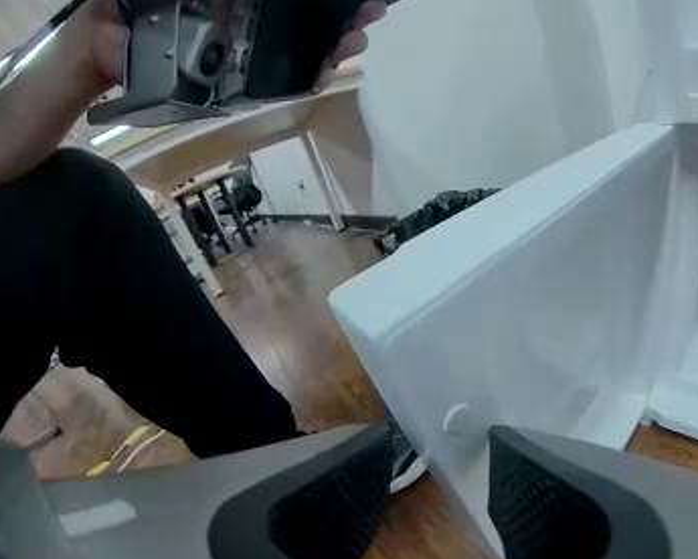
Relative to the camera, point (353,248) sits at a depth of 157 centimetres.
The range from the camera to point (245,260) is 242 centimetres.
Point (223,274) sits 229 centimetres from the camera.
